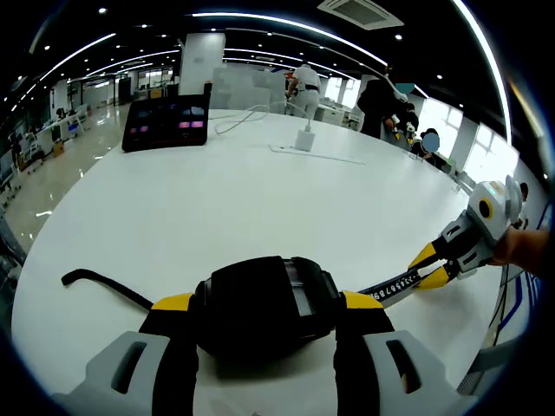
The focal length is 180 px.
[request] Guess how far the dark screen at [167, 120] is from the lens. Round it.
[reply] 36 centimeters
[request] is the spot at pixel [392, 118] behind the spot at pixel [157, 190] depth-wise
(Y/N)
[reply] Y
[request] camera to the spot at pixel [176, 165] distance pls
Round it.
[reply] 31 centimeters
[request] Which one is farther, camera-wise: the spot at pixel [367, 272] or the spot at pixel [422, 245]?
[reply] The spot at pixel [422, 245]
